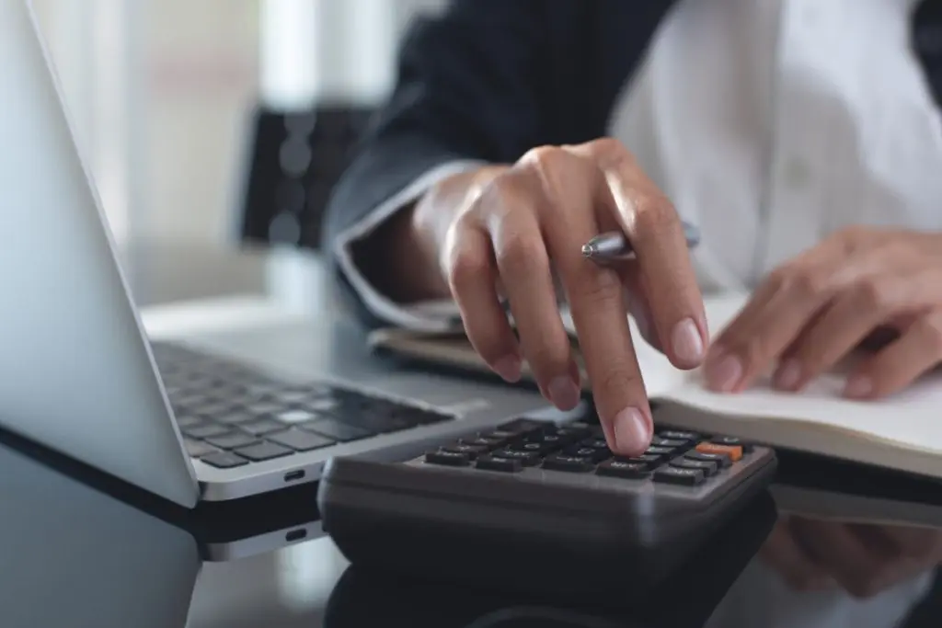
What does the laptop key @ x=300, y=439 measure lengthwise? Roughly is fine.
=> 26 mm
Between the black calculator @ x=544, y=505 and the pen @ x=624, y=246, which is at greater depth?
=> The pen
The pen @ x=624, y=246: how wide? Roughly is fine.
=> 10 mm
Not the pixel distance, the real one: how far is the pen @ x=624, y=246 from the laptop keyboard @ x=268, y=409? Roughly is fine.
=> 167 mm
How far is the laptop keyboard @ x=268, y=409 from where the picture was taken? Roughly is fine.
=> 637 mm
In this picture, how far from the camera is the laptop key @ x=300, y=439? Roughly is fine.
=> 580 mm
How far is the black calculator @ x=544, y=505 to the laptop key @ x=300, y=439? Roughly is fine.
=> 145 mm
